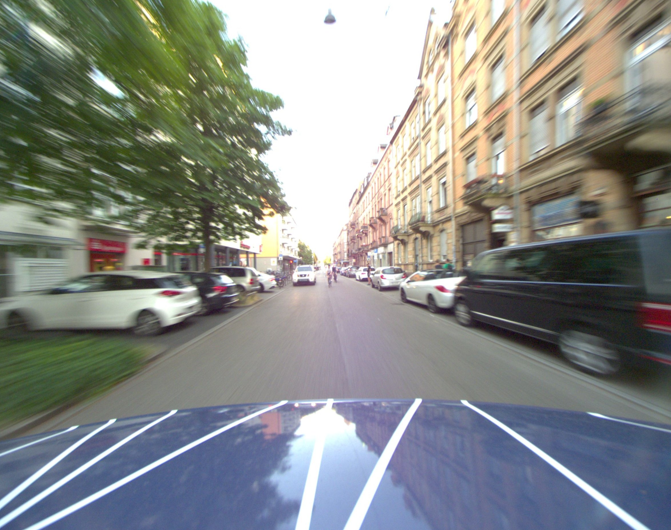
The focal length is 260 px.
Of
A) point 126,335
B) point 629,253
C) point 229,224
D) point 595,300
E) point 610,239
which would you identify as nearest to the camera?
point 629,253

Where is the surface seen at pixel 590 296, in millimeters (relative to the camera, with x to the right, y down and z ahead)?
(3386, 425, 3523)

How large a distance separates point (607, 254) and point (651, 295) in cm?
69

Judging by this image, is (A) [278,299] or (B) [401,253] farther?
(B) [401,253]

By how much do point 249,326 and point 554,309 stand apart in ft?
22.5

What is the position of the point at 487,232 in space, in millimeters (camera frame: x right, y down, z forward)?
(7522, -1576, 13071)

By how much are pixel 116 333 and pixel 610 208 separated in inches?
521

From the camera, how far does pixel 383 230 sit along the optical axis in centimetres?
3517

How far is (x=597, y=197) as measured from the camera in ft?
25.9

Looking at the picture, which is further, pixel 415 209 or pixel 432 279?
pixel 415 209

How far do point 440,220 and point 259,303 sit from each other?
13.5 meters

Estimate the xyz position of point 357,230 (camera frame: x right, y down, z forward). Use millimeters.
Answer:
(4482, -6986, 53648)

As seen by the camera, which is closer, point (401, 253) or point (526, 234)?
point (526, 234)

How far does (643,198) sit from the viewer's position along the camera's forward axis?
277 inches

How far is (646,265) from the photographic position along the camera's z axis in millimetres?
2940

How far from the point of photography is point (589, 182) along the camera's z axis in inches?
323

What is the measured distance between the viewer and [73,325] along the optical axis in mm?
5509

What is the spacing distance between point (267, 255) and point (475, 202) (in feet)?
131

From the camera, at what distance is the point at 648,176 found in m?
6.92

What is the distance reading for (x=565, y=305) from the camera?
148 inches

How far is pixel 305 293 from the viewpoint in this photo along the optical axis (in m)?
16.4

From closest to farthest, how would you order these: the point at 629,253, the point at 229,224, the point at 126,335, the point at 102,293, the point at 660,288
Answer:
the point at 660,288 → the point at 629,253 → the point at 102,293 → the point at 126,335 → the point at 229,224

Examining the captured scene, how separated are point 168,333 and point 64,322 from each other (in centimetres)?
198
